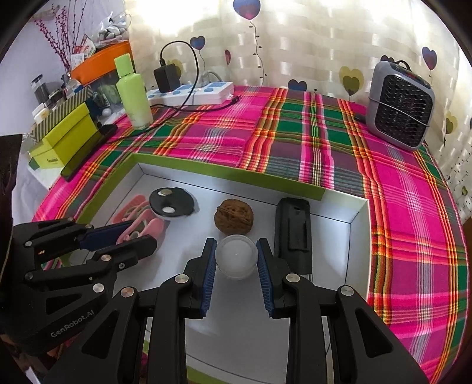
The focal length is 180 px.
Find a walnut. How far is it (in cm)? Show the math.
Position in the image: (234, 221)
Edges: (214, 217), (253, 217)
Span in the image = 253 − 214 = 39 px
Actual span ≈ 3.0 cm
Distance = focal length × actual span ÷ span in the image = 180 × 3.0 ÷ 39 = 13.8 cm
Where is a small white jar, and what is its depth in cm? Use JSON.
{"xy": [236, 257], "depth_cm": 10.8}
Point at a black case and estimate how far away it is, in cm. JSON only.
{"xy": [295, 233], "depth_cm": 11.8}
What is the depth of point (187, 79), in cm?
44.4
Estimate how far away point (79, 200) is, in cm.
20.1
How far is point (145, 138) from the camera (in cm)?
26.9
